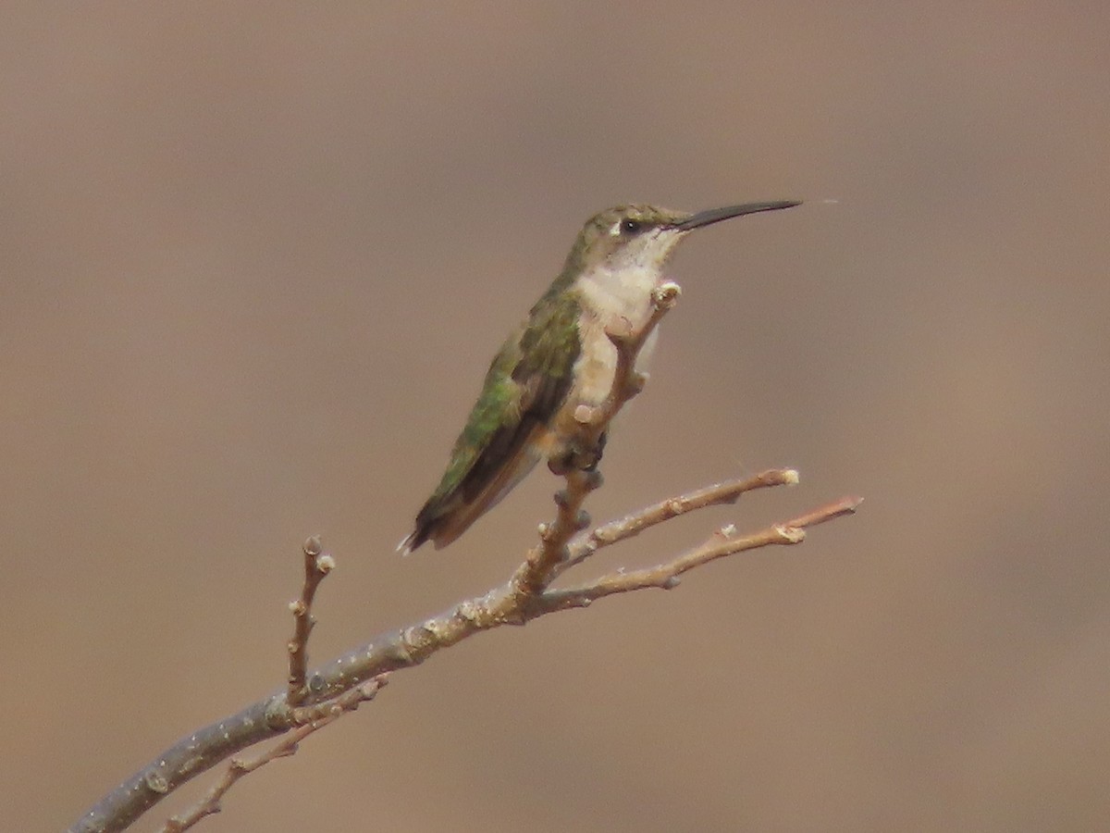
**Question:** Distance, the hummingbird @ (561, 363) to point (522, 605)?
A. 33mm
B. 54mm
C. 88mm
D. 20mm
**Answer:** B

**Question:** dist point (585, 349) to point (586, 374)?
**Answer:** 4mm.

**Question:** Quick one: point (522, 605) or point (586, 339), which is farther out from the camera?
A. point (586, 339)
B. point (522, 605)
**Answer:** A

**Question:** Camera distance of the hummingbird?
A. 277mm
B. 63mm
C. 133mm
**Answer:** A

**Question:** From where this photo was taken, how far away is point (586, 374)?
A. 273mm
B. 602mm
**Answer:** A

**Question:** Need depth of point (585, 349) from the camera.
A. 466mm
B. 164mm
C. 786mm
D. 276mm
**Answer:** D

